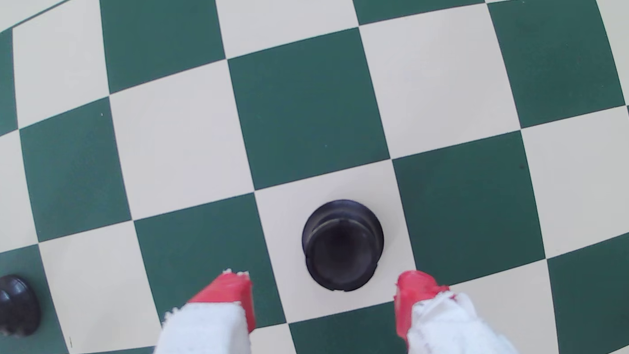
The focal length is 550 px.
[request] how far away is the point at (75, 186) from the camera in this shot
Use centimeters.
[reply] 15.1 cm, roughly.
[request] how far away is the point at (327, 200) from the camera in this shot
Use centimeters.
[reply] 14.6 cm, roughly.
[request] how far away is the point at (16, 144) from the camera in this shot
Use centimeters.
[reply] 15.2 cm, roughly.
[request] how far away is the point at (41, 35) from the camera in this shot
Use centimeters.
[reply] 15.2 cm, roughly.
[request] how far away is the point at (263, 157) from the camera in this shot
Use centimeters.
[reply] 14.7 cm, roughly.
